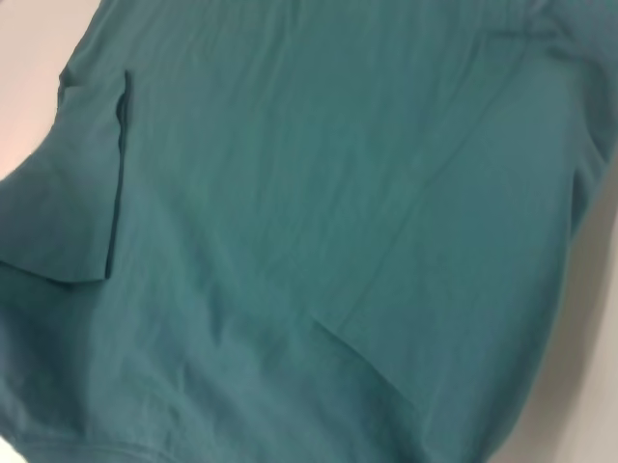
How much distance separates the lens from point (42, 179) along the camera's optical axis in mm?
510

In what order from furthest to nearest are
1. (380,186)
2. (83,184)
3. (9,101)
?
(9,101), (83,184), (380,186)

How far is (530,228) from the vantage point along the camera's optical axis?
25.1 cm

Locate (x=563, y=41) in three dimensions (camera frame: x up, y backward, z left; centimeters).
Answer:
(8.7, -26.9, -11.3)

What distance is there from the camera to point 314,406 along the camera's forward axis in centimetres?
29.0

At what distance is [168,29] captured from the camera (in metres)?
0.49

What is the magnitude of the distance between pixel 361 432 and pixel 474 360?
2.51 inches

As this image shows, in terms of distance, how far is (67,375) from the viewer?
0.42 meters

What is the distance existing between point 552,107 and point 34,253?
40.9 centimetres

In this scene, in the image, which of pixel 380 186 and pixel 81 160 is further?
pixel 81 160

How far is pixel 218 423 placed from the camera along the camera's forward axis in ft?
1.06

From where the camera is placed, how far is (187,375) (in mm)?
348

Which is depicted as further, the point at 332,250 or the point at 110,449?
the point at 110,449

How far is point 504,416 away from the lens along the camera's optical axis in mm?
240

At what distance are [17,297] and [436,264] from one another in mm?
349

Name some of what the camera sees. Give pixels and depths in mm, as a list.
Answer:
- shirt (309, 211): 331 mm

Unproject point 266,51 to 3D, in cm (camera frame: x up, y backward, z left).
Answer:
(12.5, -40.2, 3.3)

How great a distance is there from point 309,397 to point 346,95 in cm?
17.2
